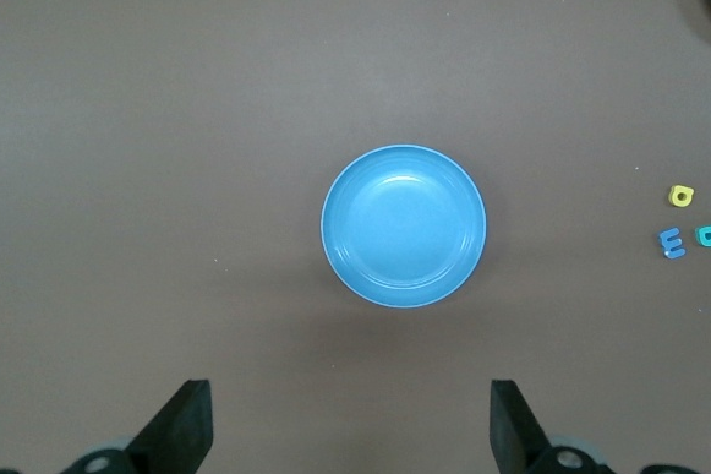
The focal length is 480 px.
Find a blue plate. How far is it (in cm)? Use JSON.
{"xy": [404, 225], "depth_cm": 58.2}
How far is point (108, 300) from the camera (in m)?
0.61
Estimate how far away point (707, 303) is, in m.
0.60
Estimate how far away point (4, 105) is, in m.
0.58
